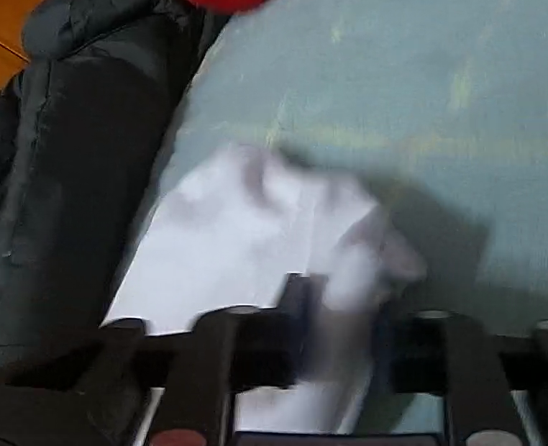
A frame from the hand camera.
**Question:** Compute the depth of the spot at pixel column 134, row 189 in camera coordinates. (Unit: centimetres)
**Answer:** approx. 54.0 cm

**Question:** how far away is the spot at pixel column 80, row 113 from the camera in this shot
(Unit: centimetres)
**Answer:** approx. 53.8 cm

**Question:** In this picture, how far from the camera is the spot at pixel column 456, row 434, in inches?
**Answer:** approx. 2.4 in

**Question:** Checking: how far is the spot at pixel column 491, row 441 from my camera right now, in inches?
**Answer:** approx. 2.3 in

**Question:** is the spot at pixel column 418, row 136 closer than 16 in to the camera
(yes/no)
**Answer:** yes

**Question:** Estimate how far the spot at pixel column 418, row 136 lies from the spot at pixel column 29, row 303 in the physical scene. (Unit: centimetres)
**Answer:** approx. 32.4 cm

